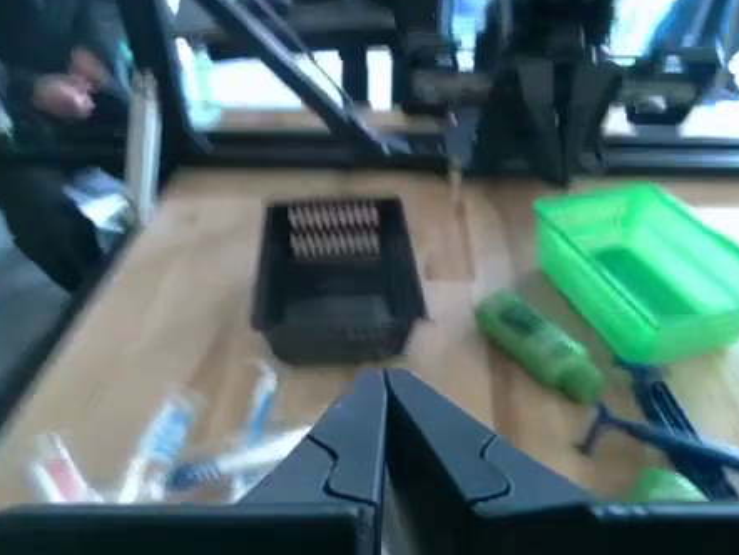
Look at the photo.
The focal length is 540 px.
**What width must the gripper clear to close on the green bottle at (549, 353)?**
About 0.036 meters.

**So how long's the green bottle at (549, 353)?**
About 0.098 meters.

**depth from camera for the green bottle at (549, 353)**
About 0.352 meters.

